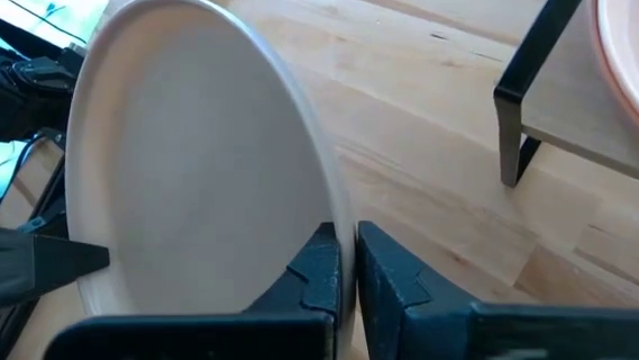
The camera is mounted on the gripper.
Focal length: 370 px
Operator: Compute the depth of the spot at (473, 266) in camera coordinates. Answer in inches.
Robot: 11.7
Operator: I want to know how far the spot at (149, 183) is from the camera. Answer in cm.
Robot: 18.5
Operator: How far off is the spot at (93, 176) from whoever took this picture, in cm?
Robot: 20.6
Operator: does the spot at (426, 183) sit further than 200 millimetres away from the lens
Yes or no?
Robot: Yes
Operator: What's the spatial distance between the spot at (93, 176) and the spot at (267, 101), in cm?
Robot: 14.0
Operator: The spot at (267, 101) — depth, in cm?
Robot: 12.6
